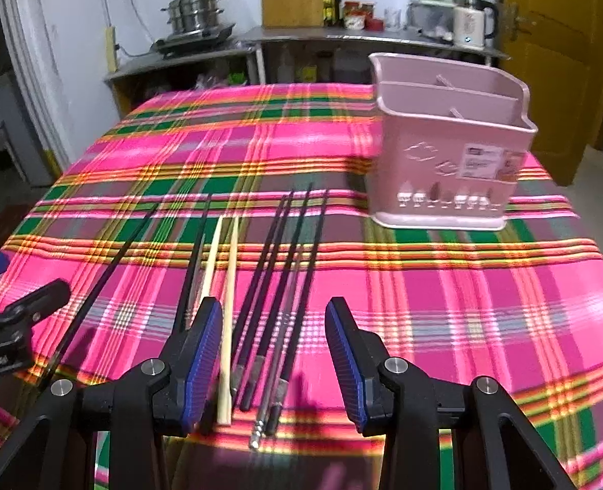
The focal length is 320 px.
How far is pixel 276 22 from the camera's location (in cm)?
131.9

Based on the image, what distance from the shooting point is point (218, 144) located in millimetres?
420

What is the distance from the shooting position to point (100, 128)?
1.191m

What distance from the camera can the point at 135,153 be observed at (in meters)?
0.426

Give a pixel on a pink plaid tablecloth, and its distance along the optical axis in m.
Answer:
[452,294], 0.231 m

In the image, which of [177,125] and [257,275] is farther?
[177,125]

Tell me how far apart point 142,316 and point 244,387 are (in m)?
0.105

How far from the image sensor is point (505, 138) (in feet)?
0.696

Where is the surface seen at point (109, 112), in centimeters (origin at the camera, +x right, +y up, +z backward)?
(-92.1, 64.2, -121.9)

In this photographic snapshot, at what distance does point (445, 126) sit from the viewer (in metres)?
0.215

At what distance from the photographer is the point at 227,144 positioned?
0.414 metres

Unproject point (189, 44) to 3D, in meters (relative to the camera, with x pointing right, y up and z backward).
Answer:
(-0.461, 0.855, -1.083)

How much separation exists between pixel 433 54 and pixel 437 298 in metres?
1.563

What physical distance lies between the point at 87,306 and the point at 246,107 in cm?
43.7

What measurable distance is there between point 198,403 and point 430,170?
243 mm

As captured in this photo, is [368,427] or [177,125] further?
[177,125]

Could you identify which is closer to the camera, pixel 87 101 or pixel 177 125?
pixel 177 125

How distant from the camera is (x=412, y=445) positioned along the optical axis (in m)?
0.054
